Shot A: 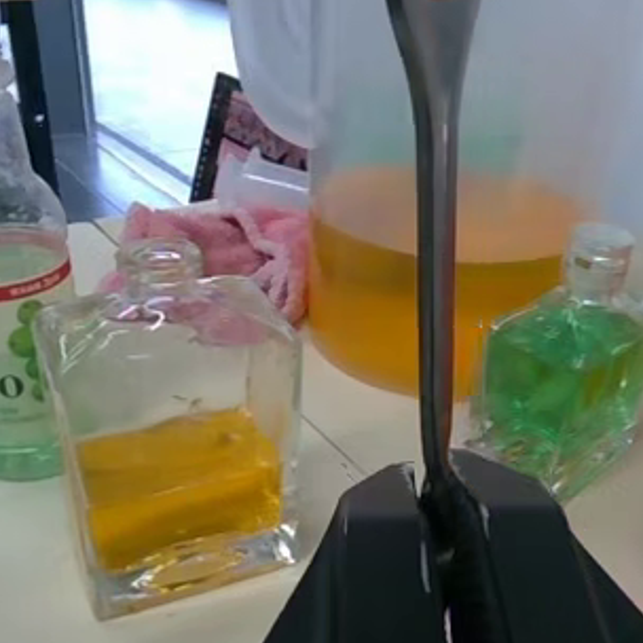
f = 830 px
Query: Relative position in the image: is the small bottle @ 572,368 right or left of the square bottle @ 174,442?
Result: right
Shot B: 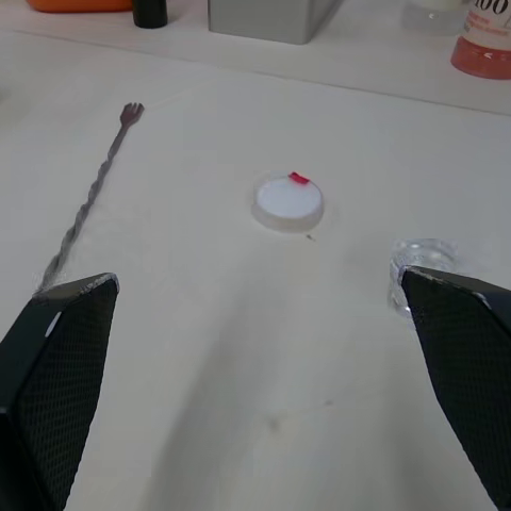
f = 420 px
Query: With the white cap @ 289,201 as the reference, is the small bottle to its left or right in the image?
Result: right
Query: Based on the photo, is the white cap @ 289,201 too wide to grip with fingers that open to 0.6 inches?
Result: yes
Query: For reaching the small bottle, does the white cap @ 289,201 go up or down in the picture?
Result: up
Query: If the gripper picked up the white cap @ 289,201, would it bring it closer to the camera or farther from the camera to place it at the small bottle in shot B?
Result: farther
